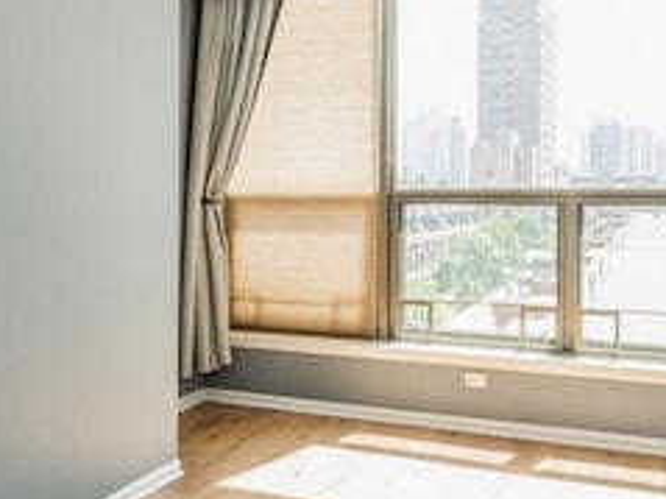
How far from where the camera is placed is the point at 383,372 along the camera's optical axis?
444 centimetres

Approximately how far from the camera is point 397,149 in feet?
14.6

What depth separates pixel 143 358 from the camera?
134 inches

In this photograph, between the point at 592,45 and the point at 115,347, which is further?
the point at 592,45

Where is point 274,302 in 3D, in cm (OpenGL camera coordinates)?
(-35, -29, -467)

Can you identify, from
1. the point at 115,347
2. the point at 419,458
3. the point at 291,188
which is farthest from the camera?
the point at 291,188

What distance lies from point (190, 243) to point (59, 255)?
1646 millimetres

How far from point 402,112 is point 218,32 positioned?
115 centimetres

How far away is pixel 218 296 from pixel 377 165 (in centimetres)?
115

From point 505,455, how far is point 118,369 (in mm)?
1875

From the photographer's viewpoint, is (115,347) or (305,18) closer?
(115,347)

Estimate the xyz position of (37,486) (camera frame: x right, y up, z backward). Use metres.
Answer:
(-1.03, -0.80, -2.81)

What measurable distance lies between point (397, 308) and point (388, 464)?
0.98 m

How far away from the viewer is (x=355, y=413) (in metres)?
4.49

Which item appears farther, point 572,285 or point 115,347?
point 572,285

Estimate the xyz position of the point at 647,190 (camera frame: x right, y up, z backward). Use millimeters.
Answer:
(1530, 305, -3981)

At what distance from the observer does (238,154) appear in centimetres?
454

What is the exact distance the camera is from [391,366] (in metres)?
4.42

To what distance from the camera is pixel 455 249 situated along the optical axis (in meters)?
4.42

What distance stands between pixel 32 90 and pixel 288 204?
2125 millimetres

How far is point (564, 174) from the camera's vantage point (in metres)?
4.13

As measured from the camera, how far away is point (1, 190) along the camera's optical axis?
8.39ft

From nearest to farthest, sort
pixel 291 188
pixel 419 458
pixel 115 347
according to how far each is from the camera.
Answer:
pixel 115 347 → pixel 419 458 → pixel 291 188
